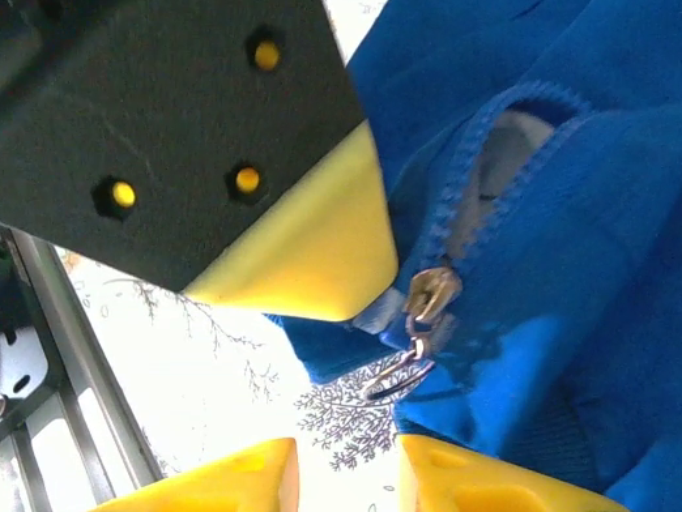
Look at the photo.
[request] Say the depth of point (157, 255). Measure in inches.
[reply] 2.7 in
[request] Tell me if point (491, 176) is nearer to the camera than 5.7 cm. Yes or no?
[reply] no
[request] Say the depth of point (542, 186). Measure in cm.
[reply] 10.8 cm
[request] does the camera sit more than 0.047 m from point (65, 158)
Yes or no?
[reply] yes
